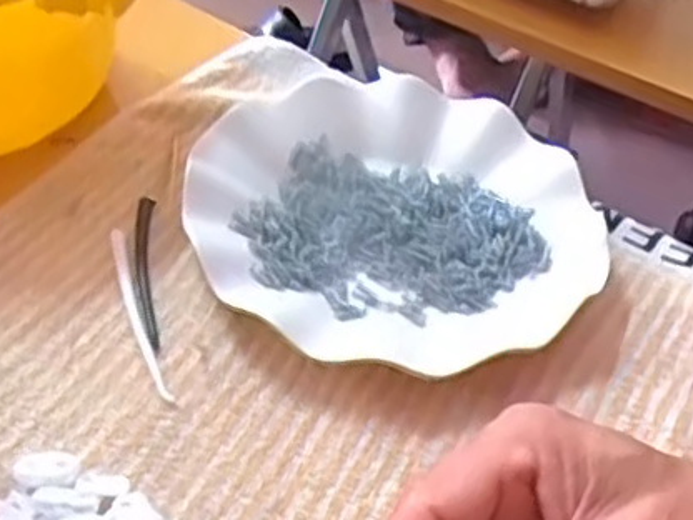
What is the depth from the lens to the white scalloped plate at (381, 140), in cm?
45.7
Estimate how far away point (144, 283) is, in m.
0.42
